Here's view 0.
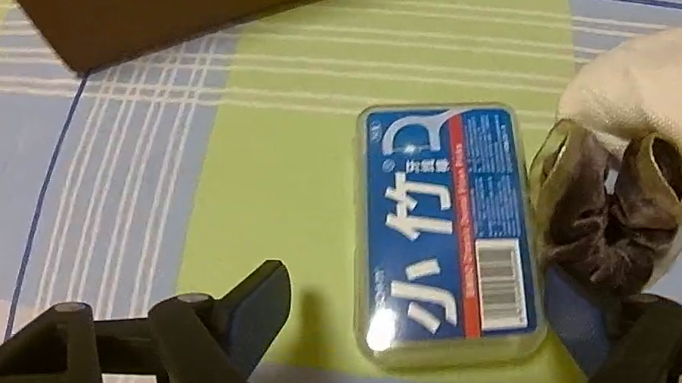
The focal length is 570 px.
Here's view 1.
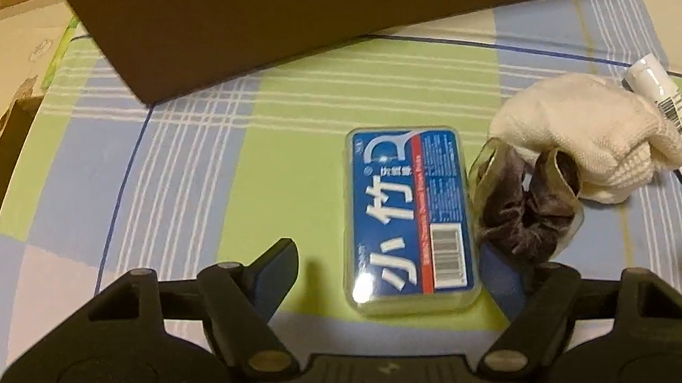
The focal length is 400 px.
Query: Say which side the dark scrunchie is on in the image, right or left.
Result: right
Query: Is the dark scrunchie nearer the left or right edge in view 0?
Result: right
